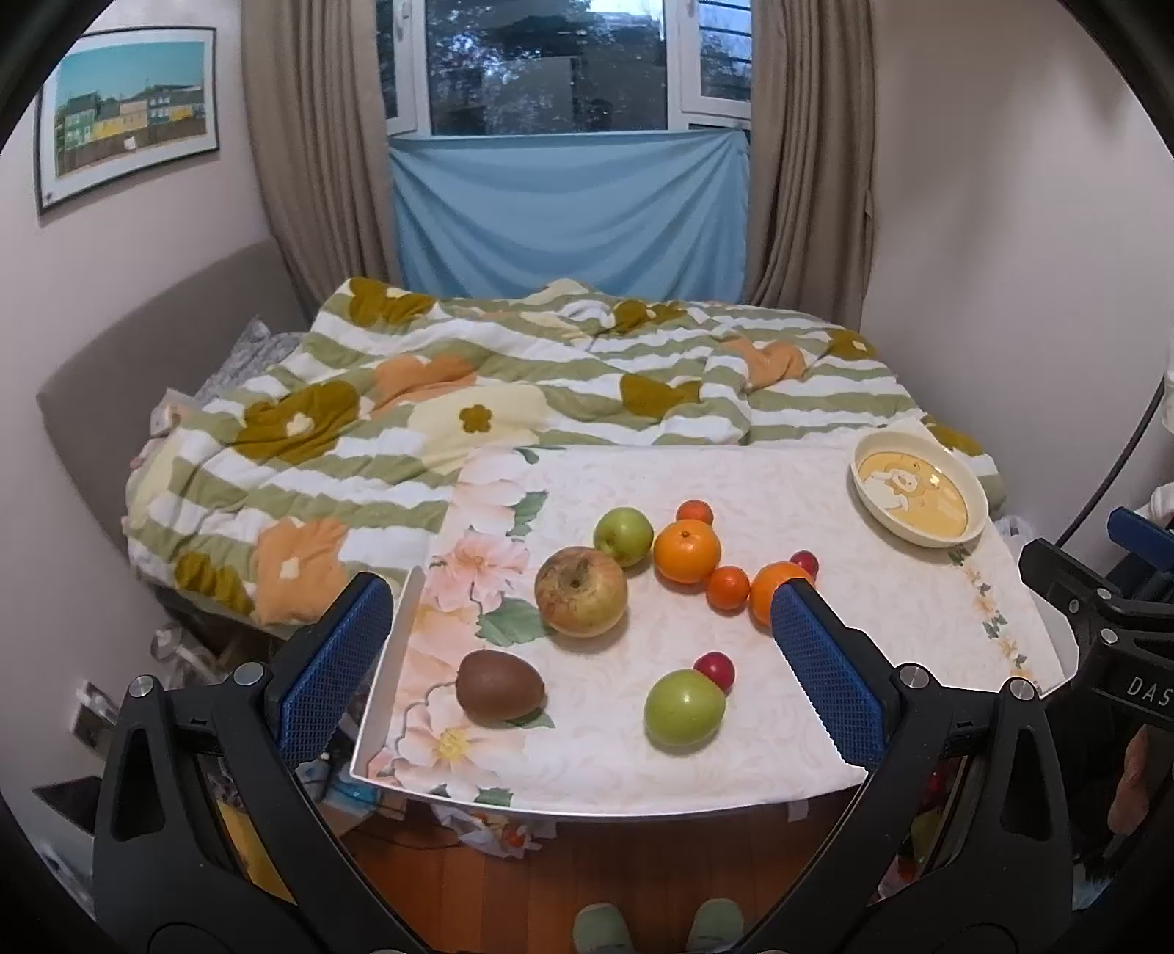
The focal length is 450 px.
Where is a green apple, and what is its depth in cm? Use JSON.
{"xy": [625, 534], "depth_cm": 38.1}
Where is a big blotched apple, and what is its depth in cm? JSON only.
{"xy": [580, 588], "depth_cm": 32.1}
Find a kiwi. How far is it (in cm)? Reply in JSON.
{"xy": [499, 687], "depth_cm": 27.7}
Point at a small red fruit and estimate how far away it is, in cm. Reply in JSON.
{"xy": [715, 667], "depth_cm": 29.4}
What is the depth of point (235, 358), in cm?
102.1
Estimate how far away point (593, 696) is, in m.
0.305
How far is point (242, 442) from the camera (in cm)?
75.8
